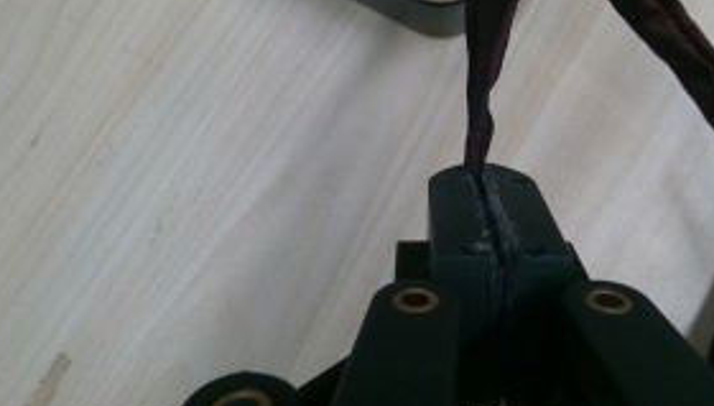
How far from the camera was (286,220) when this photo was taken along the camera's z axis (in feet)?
0.663

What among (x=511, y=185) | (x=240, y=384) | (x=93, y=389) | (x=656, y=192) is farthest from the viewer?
(x=93, y=389)

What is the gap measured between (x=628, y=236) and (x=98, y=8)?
0.703 ft

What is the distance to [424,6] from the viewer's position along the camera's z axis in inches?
7.29

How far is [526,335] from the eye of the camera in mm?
82

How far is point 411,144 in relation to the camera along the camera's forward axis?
0.198 metres

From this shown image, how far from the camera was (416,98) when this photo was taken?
0.655 ft

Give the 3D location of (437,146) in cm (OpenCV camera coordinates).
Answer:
(2.9, -2.0, 19.7)

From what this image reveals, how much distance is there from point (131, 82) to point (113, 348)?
0.096 metres

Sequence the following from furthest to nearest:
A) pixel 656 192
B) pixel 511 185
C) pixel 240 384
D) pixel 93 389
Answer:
pixel 93 389 → pixel 656 192 → pixel 511 185 → pixel 240 384

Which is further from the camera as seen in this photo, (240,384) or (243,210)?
(243,210)

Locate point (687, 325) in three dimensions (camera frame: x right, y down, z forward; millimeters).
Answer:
(114, 43, 180)

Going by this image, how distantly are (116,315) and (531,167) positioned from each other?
15.6 centimetres

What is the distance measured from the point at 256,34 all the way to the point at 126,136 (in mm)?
61

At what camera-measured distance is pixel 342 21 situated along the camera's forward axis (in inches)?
8.11

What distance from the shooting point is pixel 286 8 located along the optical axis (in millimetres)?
209

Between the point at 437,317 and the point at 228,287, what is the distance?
0.143m

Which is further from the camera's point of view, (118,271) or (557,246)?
(118,271)

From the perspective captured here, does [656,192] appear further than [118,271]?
No

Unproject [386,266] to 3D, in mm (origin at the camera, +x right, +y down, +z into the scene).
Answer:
(11, 22, 196)

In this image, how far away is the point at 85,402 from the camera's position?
0.207m

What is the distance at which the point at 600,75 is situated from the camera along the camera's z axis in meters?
0.191

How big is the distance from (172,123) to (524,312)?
0.543 ft
